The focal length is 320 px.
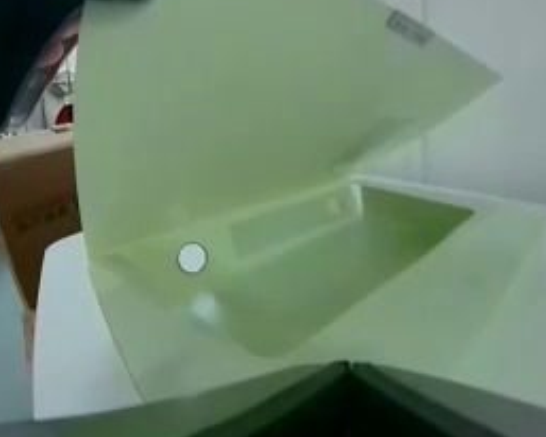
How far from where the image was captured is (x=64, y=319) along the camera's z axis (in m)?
0.314

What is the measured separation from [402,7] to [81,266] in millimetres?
685

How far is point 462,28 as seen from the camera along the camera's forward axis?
1.433ft

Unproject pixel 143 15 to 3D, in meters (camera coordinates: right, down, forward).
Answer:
(-0.054, -0.078, 0.114)

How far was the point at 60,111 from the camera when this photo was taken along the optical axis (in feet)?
8.038

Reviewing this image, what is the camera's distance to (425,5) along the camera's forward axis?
47.0 centimetres

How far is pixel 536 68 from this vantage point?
0.366 metres

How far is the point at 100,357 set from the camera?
25.5cm

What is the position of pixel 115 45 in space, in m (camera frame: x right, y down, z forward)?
(-0.067, -0.069, 0.121)

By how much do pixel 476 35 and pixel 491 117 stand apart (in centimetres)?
14.8

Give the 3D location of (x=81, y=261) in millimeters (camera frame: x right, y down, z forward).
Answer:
(-267, 60, 435)

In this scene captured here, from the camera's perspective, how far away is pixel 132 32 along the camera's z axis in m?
0.119

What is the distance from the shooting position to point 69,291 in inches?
14.27

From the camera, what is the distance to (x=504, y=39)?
0.389m
